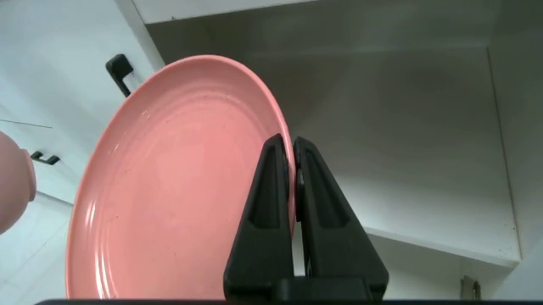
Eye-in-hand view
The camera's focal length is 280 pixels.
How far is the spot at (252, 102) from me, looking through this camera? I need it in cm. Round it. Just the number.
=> 14
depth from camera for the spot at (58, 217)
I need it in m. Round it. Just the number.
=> 1.17
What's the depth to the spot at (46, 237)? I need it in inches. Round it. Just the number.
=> 43
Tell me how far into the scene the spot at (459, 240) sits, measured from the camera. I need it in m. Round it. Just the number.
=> 0.32
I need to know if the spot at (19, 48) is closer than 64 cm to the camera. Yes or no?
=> Yes.
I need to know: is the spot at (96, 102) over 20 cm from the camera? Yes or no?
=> Yes.
